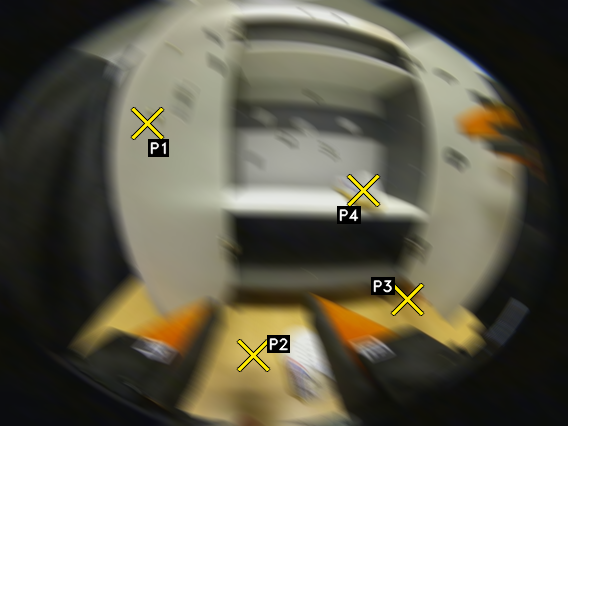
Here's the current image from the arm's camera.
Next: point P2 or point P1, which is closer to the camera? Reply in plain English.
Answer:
I'd say point P1.
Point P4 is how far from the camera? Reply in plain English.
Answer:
Approximately 34.8 centimetres.
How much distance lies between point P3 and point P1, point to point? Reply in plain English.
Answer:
The distance is about 75.0 centimetres.
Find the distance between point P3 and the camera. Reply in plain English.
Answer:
That's 46.8 centimetres.
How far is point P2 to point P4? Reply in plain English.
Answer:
45.4 centimetres
